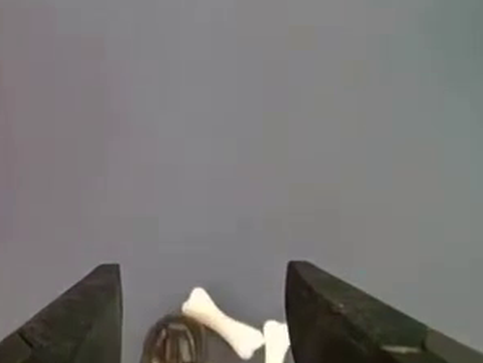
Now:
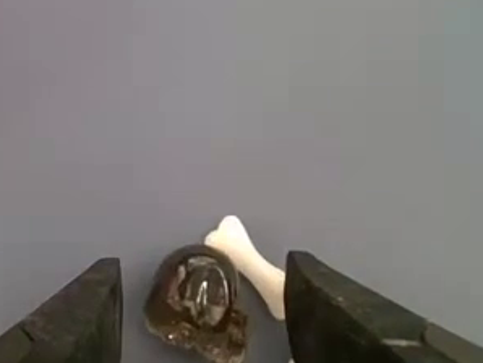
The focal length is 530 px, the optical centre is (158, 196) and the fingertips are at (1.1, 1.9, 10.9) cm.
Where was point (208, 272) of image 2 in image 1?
[182, 334]
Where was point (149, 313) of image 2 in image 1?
out of view
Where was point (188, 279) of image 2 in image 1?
[168, 339]
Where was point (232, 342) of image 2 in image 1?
out of view
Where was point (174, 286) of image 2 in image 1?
[158, 345]
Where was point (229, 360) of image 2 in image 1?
out of view
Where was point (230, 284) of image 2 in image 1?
[199, 342]
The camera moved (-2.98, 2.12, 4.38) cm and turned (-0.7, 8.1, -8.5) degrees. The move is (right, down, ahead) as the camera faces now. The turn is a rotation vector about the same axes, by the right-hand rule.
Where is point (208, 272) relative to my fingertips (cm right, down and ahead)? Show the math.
Same point in image 1: (182, 334)
Lens distortion: small
Without the rotation = (182, 334) rotated by (0.7, -8.1, 8.5) degrees = (87, 324)
Disparity in x = 87 - 208 = -121 px
Pixels from centre = 87 - 158 = -71 px
Depth = (focal length · move right - pixels from centre · move ahead) / disparity = (530 · (-2.98) - (-71) · 4.38) / (-121) = (-1579.4 - (-310.98)) / (-121) = -1268.42 / (-121) = 10.5 cm
Right of the camera = (x - centre x) · depth / focal length = (208 - 158) · 10.5 / 530 = 1.0 cm
Down from the camera = (y - centre y) · depth / focal length = (272 - 196) · 10.5 / 530 = 1.5 cm
From the fingertips = (right, down, depth) - fingertips = (1.0, 1.5, 10.5) - (1.1, 1.9, 10.9) = (-0.1, -0.4, -0.4) cm
If I closed now, would that point be between the fingertips? yes
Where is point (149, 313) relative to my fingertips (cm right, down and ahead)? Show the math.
Same point in image 1: out of view, so can't triangulate
Depth by eye ≈ 10.3 cm
Right of the camera = (x - centre x) · depth / focal length = (149 - 158) · 10.3 / 530 = -0.2 cm
Down from the camera = (y - centre y) · depth / focal length = (313 - 196) · 10.3 / 530 = 2.3 cm
From the fingertips = (right, down, depth) - fingertips = (-0.2, 2.3, 10.3) - (1.1, 1.9, 10.9) = (-1.3, 0.4, -0.6) cm
If I closed now, would that point be between the fingertips? yes
